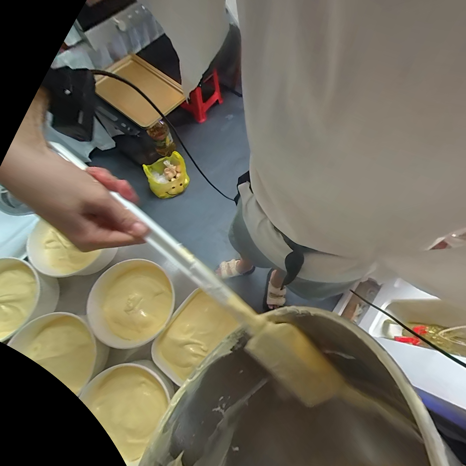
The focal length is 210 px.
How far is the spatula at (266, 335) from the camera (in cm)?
22.8
